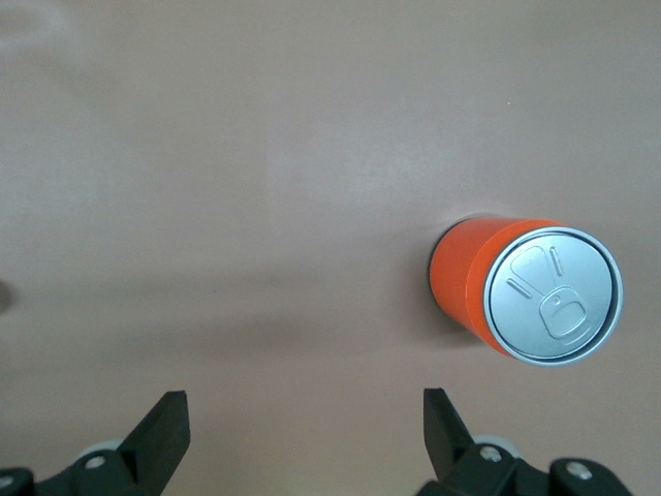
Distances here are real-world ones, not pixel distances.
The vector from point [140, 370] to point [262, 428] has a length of 23 centimetres.
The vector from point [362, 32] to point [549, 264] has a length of 44 centimetres.
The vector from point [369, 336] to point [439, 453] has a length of 53 centimetres.
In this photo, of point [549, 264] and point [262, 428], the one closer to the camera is point [549, 264].
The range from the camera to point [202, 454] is 68 centimetres.
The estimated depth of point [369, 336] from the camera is 67 centimetres.
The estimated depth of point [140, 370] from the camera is 67 centimetres.
